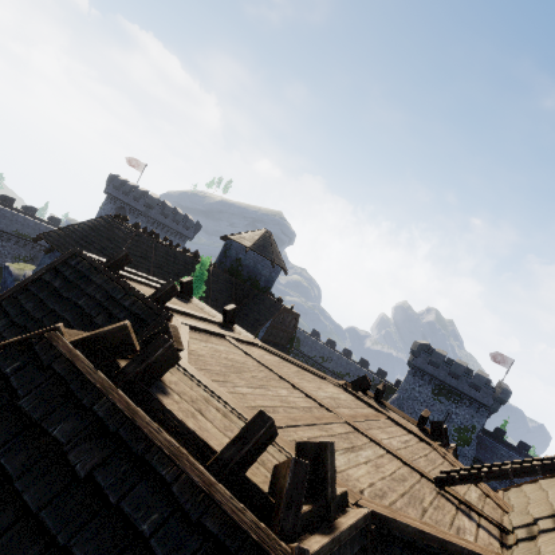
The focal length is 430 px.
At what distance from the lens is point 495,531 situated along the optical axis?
522 cm

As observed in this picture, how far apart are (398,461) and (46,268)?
7.30 meters

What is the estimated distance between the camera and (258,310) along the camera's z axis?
34018mm

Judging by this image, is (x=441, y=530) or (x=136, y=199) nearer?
(x=441, y=530)

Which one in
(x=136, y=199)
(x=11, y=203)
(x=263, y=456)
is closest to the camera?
(x=263, y=456)

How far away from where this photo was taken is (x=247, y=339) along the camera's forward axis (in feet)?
29.9

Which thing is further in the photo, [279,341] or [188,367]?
[279,341]

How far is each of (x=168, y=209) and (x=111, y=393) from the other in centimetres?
6479

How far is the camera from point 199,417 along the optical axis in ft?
12.6

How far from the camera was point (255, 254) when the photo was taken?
35.6 metres

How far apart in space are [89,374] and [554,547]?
16.1 feet

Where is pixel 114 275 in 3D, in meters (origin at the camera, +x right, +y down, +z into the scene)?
(-3.02, -0.02, 8.15)

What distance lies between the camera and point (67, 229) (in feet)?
89.6

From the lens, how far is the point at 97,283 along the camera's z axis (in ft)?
26.6

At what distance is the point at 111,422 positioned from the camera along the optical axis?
3.22 meters

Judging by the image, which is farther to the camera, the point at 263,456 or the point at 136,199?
the point at 136,199

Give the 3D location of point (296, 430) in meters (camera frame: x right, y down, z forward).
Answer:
(0.23, 1.85, 5.05)

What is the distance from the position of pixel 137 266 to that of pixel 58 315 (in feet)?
62.0

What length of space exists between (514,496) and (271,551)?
7.00 metres

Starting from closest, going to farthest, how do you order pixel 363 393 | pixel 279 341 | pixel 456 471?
pixel 456 471 → pixel 363 393 → pixel 279 341

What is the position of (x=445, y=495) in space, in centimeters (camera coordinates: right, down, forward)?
(234, 303, 567)

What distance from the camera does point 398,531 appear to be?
373 cm

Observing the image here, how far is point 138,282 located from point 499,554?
7812 millimetres
